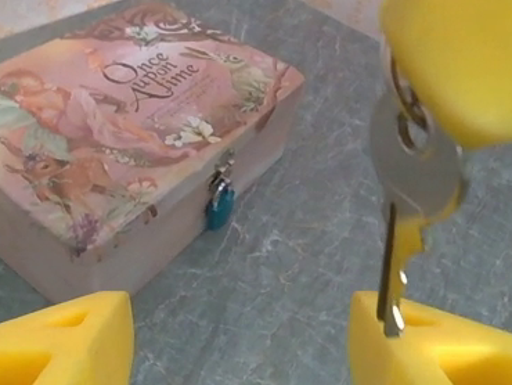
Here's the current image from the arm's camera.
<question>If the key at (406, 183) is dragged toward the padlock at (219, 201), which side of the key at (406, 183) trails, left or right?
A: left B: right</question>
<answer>B</answer>
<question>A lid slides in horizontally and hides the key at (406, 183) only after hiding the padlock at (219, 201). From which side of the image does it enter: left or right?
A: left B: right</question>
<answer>A</answer>
